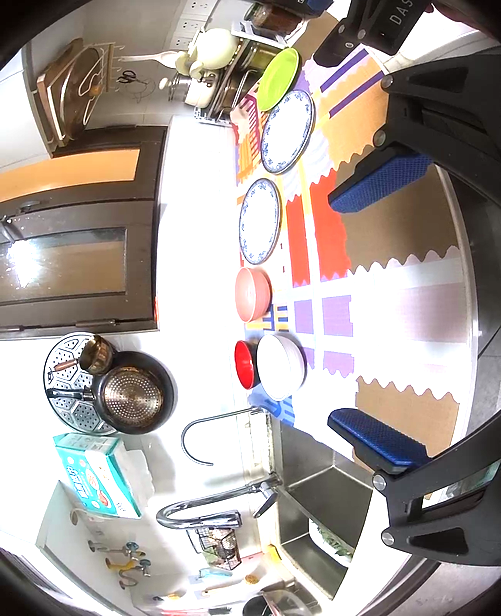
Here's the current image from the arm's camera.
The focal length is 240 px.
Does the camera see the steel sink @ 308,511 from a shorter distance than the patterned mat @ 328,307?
nope
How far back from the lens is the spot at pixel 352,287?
31.2 cm
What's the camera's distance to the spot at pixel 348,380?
32.5 cm
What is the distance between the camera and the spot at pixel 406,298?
23.4 cm
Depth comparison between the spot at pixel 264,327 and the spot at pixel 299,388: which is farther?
the spot at pixel 264,327
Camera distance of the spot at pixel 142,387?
49.4 cm
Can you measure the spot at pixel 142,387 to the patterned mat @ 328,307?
45.4 cm
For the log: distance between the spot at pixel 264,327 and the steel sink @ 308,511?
51.1 cm
